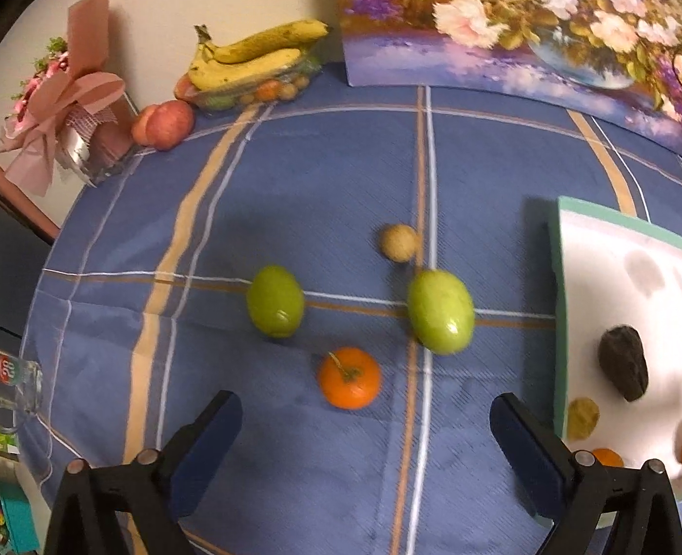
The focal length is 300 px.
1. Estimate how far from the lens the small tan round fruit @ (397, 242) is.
About 0.198 m.
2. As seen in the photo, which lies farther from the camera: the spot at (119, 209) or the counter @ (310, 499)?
The spot at (119, 209).
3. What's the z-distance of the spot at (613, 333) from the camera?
About 0.132 m.
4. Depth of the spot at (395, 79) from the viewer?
About 0.317 m.
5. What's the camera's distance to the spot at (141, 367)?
About 0.213 m.
